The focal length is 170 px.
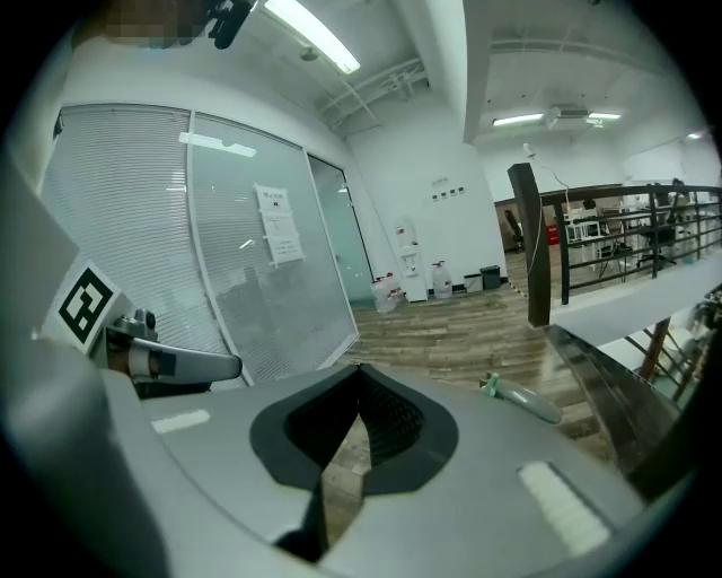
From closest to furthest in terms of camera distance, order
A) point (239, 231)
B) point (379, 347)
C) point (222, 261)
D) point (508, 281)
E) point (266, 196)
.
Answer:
point (222, 261), point (239, 231), point (266, 196), point (379, 347), point (508, 281)

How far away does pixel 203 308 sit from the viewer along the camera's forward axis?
30.54 inches

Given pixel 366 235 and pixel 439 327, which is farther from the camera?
pixel 366 235

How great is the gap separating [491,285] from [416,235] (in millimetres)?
1311

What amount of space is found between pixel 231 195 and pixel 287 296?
86.7 cm

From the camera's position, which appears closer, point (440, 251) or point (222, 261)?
point (222, 261)

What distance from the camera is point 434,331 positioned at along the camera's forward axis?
1.589 meters

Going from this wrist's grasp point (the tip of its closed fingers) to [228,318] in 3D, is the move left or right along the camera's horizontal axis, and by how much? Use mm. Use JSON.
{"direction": "left", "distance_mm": 814}

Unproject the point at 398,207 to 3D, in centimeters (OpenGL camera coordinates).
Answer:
(59.5, 117.4, -251.1)

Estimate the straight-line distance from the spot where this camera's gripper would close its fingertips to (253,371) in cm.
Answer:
123.1

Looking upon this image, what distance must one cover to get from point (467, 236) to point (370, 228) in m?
1.501

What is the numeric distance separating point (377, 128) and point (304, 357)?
3.438 metres

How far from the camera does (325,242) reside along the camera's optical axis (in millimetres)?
1795

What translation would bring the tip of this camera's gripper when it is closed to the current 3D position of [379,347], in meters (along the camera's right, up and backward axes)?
(0.194, -0.599, -1.521)

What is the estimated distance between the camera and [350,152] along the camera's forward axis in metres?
2.589

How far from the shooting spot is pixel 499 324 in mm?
1286

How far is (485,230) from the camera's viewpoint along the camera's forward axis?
2038 mm

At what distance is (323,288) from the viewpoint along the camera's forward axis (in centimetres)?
167.3

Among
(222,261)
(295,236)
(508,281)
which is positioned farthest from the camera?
(508,281)

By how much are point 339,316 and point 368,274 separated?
1120 millimetres

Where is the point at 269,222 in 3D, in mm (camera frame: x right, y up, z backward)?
(-736, 472, -1228)

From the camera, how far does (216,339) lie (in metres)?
0.807

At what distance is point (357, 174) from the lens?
103.21 inches

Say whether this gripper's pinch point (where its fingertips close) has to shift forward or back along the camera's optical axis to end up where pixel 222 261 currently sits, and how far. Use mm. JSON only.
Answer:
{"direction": "forward", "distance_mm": 795}

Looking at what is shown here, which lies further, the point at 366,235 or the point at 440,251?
the point at 366,235

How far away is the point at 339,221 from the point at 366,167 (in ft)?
3.532

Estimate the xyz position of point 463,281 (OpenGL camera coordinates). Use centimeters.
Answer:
(153.5, 0.3, -233.1)
